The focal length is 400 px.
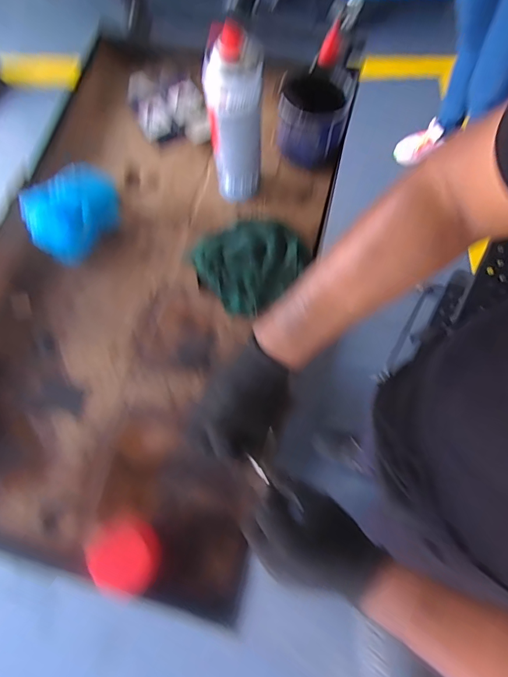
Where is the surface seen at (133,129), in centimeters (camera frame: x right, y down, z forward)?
(-20.0, -34.7, 66.4)

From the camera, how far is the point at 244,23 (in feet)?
6.396

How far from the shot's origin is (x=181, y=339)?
554 millimetres

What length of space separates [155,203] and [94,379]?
285 mm

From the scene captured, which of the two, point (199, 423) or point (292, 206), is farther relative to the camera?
point (292, 206)

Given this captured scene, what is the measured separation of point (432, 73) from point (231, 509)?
2.054 metres

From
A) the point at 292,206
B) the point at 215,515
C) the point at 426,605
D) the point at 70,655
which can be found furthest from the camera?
the point at 70,655

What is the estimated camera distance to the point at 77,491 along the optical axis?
0.486 m

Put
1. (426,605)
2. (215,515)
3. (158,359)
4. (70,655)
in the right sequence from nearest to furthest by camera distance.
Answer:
(426,605), (215,515), (158,359), (70,655)

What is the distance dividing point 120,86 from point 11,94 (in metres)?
1.615

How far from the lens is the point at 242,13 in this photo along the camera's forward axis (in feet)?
6.268

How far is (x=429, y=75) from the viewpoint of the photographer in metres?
1.772

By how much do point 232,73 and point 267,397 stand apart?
1.157ft

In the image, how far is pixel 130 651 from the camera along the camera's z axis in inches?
61.26

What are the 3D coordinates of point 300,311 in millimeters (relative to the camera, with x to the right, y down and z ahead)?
(45, -26, 384)

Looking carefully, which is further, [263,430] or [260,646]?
[260,646]

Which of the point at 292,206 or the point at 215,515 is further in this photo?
the point at 292,206

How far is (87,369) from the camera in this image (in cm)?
54.6

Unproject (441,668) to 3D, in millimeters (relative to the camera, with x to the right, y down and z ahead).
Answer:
(157, 276, 335)

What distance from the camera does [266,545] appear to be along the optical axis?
1.270 ft

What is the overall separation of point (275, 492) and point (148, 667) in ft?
5.343

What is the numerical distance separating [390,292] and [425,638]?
0.300 m

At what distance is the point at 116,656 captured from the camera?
155.4cm
